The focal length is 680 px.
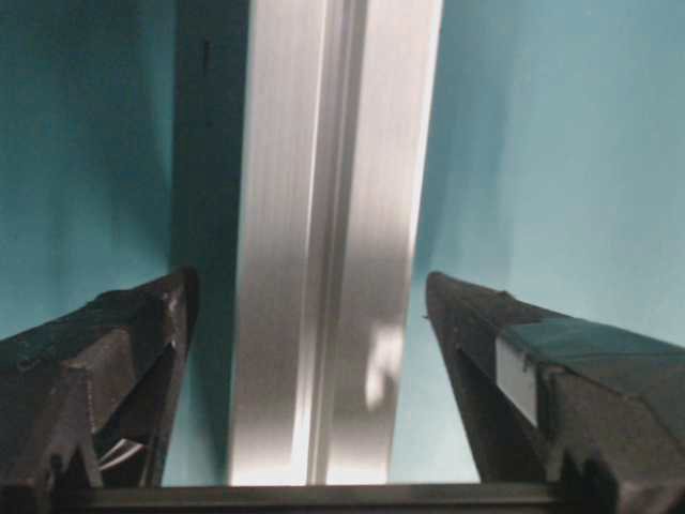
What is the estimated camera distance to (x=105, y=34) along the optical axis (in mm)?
152

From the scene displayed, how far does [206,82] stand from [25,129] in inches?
1.70

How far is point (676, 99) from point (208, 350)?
130mm

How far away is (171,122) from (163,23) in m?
0.022

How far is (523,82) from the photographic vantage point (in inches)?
6.36

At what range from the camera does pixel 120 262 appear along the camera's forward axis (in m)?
0.163

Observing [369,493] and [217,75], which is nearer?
[369,493]

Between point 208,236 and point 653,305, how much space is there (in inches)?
4.46

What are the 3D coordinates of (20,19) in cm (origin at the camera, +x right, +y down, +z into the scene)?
(-6.9, -5.2, 15.1)

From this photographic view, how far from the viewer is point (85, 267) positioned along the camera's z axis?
0.163 meters

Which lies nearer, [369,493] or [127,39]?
[369,493]

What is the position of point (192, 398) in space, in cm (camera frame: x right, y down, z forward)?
(-3.5, 3.8, 17.5)

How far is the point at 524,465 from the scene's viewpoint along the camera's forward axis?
0.390 feet

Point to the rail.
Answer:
(333,236)

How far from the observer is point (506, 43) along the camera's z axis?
15.9 cm

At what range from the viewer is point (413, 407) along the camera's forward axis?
17.8 cm

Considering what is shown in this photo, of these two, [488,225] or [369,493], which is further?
[488,225]

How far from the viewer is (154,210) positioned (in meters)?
0.160
